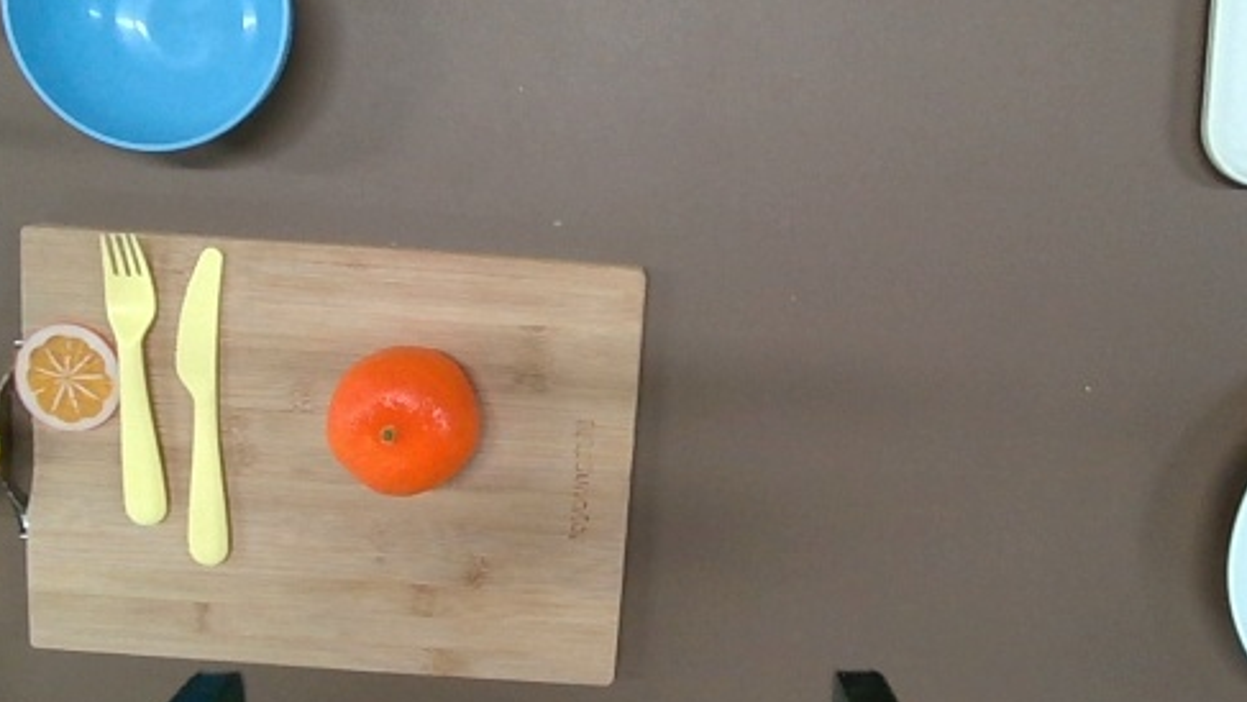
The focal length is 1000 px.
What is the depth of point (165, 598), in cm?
55.4
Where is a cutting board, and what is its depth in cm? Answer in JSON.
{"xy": [490, 575], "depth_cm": 55.4}
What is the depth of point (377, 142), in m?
0.529
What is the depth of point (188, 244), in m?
0.523
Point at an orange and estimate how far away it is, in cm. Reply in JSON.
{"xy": [405, 421], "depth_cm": 48.1}
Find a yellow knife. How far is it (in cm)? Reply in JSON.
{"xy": [201, 308], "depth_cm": 52.6}
